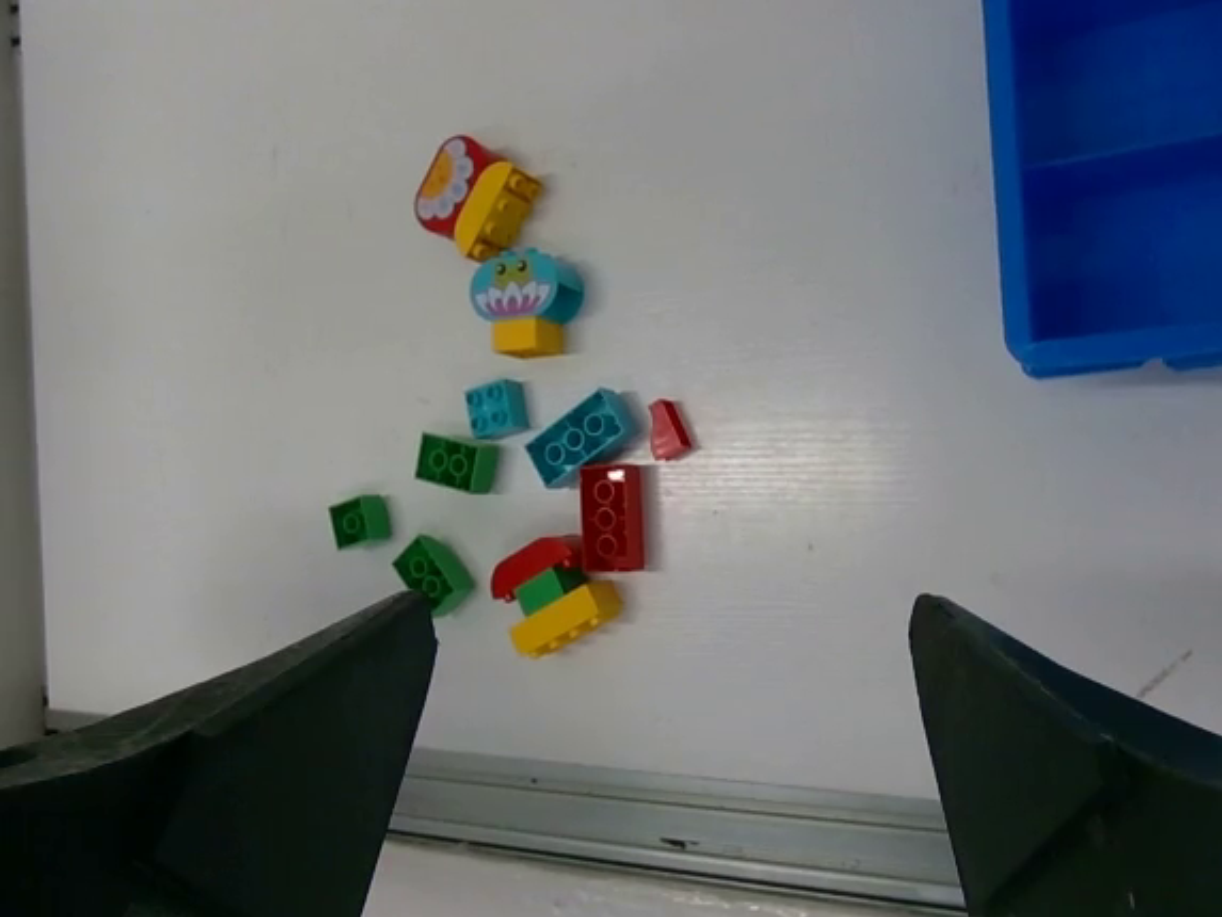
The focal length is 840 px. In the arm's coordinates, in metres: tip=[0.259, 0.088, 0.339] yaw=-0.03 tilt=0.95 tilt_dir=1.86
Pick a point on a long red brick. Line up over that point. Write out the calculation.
Long red brick: pixel (613, 515)
Where the gripper would land: (934, 549)
Gap right in the image: about -0.181 m
Gap up in the image: about 0.018 m
Image right, in the arm's axes = (cos(yaw), sin(yaw)) = (cos(-0.03), sin(-0.03)) = (1.000, -0.030)
Image up, in the arm's axes = (-sin(yaw), cos(yaw)) = (0.030, 1.000)
Move = gap right * image right + gap up * image up = -0.181 * (1.000, -0.030) + 0.018 * (0.030, 1.000) = (-0.180, 0.023) m
Target = tip + move = (0.259, 0.088) + (-0.180, 0.023) = (0.079, 0.111) m
Distance to move = sqrt((-0.180)^2 + 0.023^2) = 0.181 m
Already lined up (within 0.02 m)? 0.181 >= 0.02, so no
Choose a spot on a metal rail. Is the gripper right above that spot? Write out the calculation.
Metal rail: pixel (704, 811)
Where the gripper would land: (934, 549)
Gap right in the image: about -0.136 m
Gap up in the image: about -0.161 m
Image right, in the arm's axes = (cos(yaw), sin(yaw)) = (cos(-0.03), sin(-0.03)) = (1.000, -0.030)
Image up, in the arm's axes = (-sin(yaw), cos(yaw)) = (0.030, 1.000)
Move = gap right * image right + gap up * image up = -0.136 * (1.000, -0.030) + (-0.161) * (0.030, 1.000) = (-0.141, -0.157) m
Target = tip + move = (0.259, 0.088) + (-0.141, -0.157) = (0.118, -0.069) m
Distance to move = sqrt((-0.141)^2 + (-0.157)^2) = 0.211 m
Lined up (within 0.02 m)? 0.211 >= 0.02, so no
